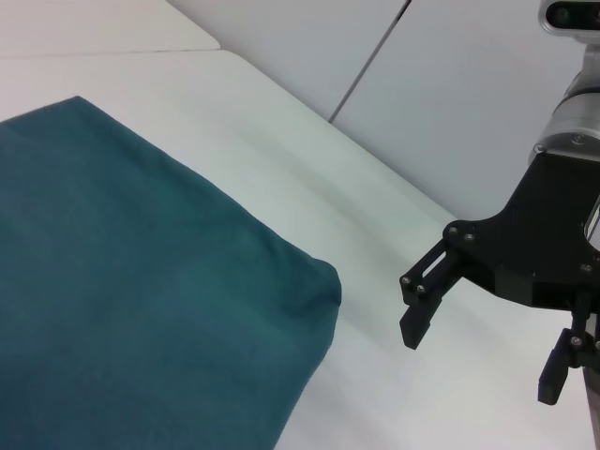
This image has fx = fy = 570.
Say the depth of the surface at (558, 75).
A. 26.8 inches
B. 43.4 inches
A
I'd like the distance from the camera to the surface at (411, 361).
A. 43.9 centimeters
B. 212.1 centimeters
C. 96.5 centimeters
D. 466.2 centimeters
A
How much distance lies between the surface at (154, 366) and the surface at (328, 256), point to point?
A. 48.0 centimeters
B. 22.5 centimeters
B
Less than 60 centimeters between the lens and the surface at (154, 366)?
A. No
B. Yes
B
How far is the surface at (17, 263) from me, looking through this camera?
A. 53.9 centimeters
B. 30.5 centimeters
B
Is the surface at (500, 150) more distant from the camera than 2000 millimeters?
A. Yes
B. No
B
